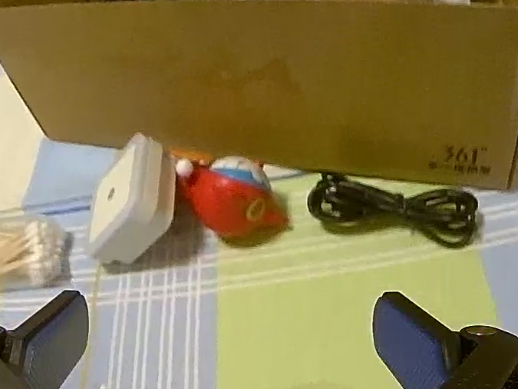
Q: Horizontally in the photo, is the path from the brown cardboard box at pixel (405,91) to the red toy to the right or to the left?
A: Left
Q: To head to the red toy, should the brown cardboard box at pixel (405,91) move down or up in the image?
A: Down
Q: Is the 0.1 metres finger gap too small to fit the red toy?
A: No
